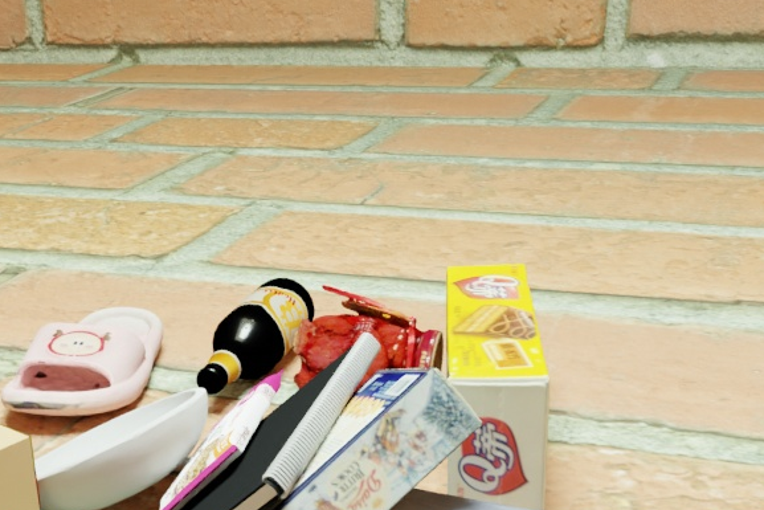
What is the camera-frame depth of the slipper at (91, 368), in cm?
102.3
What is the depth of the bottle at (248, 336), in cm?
102.3
